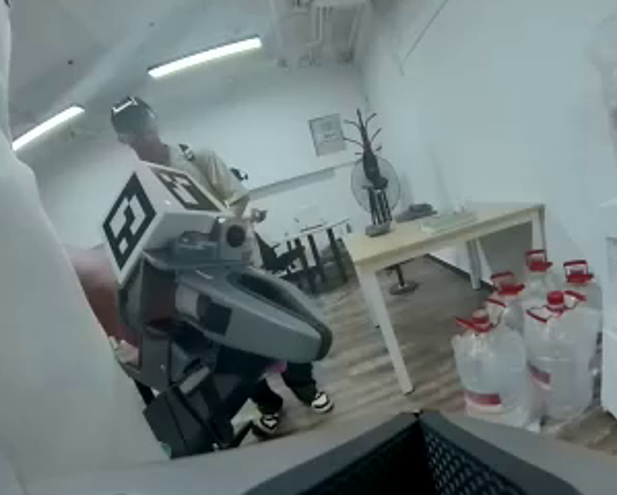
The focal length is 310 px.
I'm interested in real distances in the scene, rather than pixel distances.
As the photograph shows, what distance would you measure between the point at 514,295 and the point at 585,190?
560mm

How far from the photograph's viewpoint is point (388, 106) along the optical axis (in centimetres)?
354.9

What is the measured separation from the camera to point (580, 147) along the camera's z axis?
903mm

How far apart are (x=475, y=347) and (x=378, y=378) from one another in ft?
2.902

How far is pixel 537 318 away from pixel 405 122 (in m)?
2.794

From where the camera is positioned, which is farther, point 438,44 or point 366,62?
point 366,62

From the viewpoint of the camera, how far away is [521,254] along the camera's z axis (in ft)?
5.025

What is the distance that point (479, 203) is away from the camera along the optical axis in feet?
6.123

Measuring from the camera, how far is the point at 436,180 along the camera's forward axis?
2.680 metres

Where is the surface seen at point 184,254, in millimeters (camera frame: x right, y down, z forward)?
(-86, 4, 224)

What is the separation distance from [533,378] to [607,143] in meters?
0.954

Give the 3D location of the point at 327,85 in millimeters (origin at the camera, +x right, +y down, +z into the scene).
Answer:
(171, -2509, 4674)

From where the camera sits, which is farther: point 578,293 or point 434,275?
point 434,275

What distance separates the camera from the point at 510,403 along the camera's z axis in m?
0.848

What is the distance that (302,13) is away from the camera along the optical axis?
128.35 inches

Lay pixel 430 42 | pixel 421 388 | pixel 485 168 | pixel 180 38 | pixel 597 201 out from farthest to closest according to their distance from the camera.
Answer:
pixel 180 38 > pixel 430 42 > pixel 485 168 > pixel 421 388 > pixel 597 201

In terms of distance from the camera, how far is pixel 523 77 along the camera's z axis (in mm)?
1157

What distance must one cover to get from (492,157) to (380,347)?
1.457 meters

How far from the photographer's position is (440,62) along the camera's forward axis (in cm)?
197.3

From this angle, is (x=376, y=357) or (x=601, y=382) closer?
(x=601, y=382)

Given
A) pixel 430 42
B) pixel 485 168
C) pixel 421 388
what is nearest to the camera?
pixel 421 388

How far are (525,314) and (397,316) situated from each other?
150.3 centimetres

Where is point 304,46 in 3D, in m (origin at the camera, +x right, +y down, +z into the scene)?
(-0.214, -2.813, 4.145)
